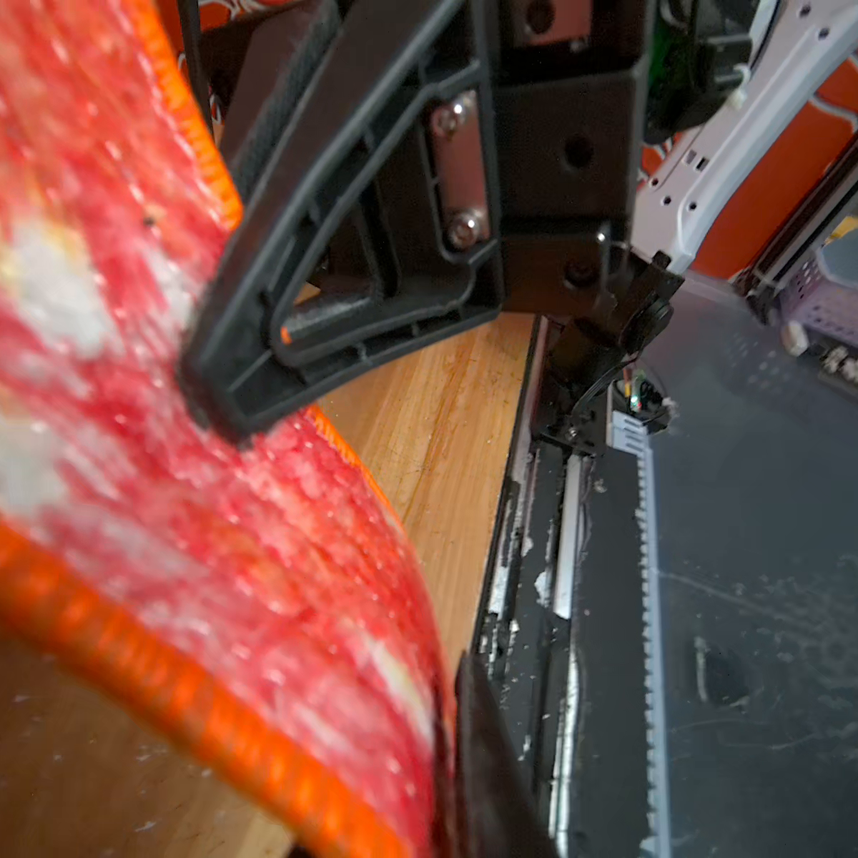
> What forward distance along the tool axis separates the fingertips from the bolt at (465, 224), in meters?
0.042
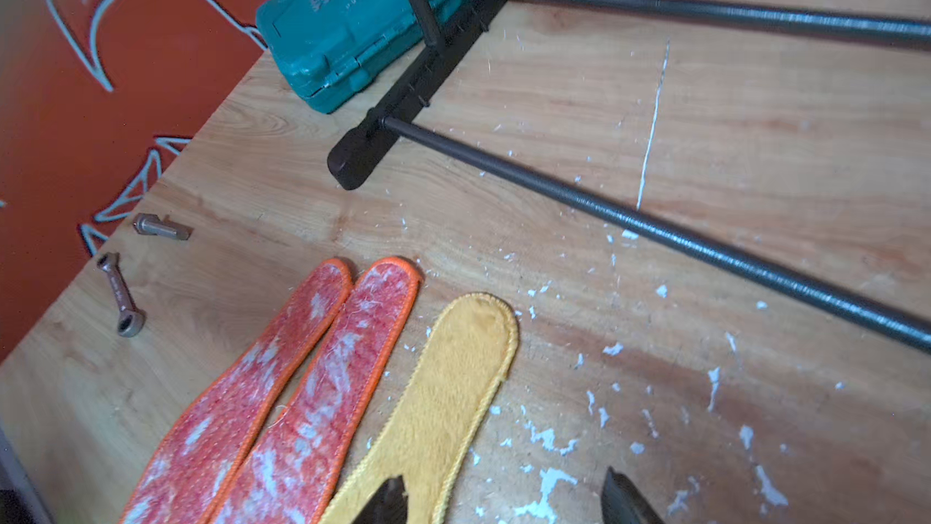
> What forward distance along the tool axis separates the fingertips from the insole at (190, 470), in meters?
0.110
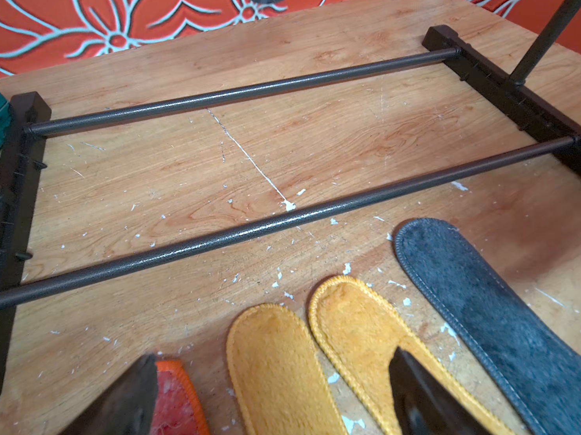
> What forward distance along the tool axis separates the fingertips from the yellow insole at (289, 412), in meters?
0.034
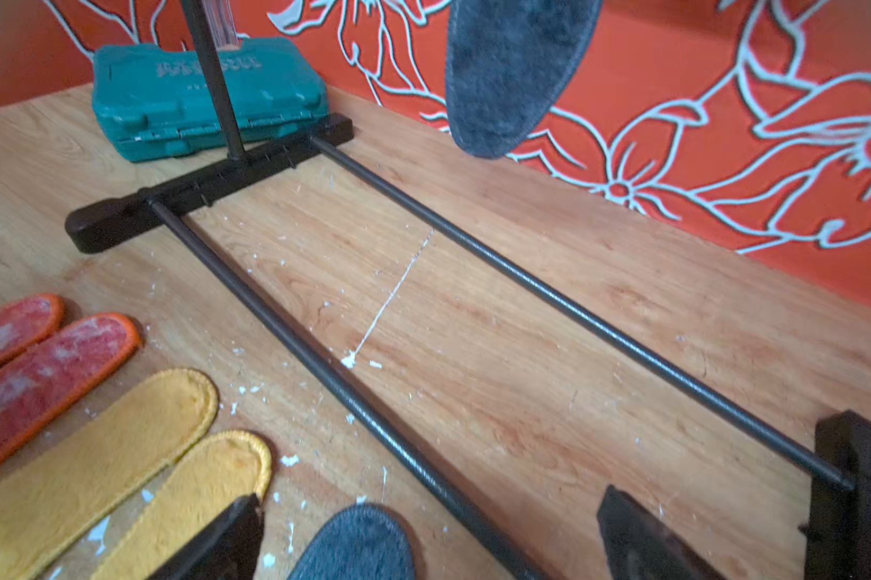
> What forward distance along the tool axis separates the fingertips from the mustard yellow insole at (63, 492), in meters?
0.072
